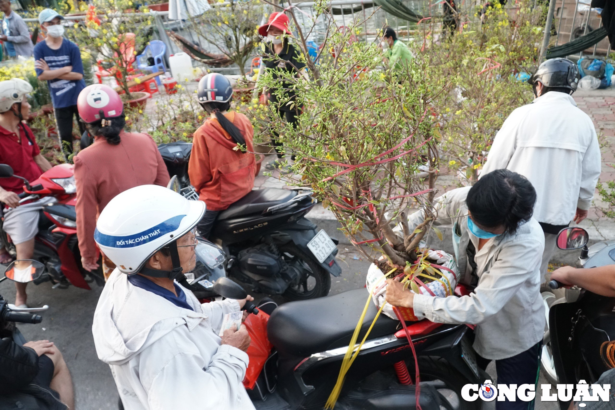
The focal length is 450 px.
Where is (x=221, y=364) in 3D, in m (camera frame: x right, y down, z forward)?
(-0.31, 0.58, 1.64)

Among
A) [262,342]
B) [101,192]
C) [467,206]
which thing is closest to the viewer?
[467,206]

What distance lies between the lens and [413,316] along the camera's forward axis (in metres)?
2.11

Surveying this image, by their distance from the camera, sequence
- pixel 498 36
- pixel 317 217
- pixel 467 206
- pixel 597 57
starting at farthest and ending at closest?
pixel 597 57 > pixel 498 36 > pixel 317 217 > pixel 467 206

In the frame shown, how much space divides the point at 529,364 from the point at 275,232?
197cm

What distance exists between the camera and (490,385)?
2301 millimetres

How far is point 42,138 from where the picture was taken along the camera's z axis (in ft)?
20.9

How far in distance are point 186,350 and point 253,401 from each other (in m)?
0.96

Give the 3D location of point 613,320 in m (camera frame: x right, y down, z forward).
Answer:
(1.50, 0.57, 2.21)

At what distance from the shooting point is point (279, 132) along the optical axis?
196cm

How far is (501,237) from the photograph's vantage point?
198cm

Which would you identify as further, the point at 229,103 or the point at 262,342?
the point at 229,103

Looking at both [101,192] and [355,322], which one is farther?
[101,192]

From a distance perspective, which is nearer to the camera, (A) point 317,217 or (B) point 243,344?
(B) point 243,344

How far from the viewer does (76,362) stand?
3484 mm

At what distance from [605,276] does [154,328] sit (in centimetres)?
200

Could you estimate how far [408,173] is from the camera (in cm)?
194

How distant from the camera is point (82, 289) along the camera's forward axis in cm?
431

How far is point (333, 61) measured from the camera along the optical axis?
1.95m

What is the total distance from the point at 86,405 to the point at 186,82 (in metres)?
6.29

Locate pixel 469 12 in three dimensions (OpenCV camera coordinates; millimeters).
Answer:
(2673, -3179, 7461)

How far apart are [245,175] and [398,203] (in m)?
1.80

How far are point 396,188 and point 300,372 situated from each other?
3.38ft
